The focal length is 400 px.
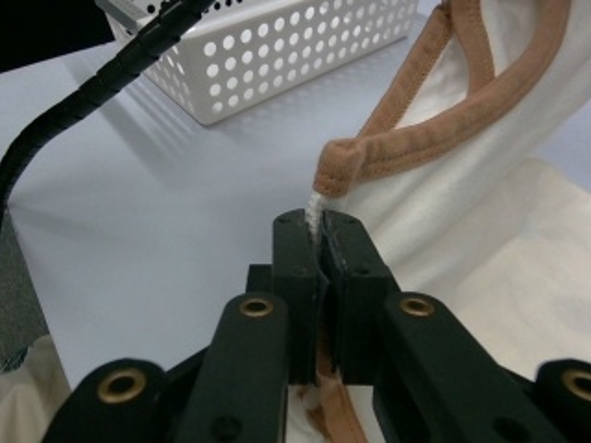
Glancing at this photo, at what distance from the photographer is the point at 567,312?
0.200 metres

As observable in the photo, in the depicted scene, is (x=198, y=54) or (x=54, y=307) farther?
(x=198, y=54)

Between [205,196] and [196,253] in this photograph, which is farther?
[205,196]

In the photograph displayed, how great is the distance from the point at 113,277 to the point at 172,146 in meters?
0.111

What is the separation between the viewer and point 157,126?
0.983 feet

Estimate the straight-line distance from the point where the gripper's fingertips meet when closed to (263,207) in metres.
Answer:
0.138

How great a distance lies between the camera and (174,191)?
256mm

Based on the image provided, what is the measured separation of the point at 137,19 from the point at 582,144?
12.43 inches

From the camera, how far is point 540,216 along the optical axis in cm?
24.1

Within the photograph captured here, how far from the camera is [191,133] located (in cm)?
29.5

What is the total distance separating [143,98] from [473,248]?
27.0cm

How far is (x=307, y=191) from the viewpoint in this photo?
25.7cm

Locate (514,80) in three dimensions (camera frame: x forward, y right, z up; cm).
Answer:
(16.2, 8.7, 5.6)

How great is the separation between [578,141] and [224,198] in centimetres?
25.2

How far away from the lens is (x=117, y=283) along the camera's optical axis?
0.692 feet

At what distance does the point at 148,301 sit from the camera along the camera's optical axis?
0.669 feet

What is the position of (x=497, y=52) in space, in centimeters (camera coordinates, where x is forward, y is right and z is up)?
(17.3, 8.6, 7.2)

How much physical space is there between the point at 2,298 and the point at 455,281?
1.052m

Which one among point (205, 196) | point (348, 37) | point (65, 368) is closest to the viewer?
point (65, 368)

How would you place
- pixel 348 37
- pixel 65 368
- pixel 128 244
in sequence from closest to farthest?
pixel 65 368
pixel 128 244
pixel 348 37

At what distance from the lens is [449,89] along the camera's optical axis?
0.579 feet

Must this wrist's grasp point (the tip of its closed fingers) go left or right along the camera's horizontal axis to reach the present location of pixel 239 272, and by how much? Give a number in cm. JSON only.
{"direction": "left", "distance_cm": 3.5}

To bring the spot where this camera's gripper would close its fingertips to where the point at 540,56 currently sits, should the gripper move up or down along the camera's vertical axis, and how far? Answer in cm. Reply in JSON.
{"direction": "up", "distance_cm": 7.3}

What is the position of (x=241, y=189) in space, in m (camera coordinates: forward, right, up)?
(0.258, -0.035, 0.021)

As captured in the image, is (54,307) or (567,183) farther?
(567,183)

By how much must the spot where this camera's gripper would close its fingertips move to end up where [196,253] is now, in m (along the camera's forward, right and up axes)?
(0.111, -0.060, -0.012)

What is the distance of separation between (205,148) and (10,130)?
0.517 ft
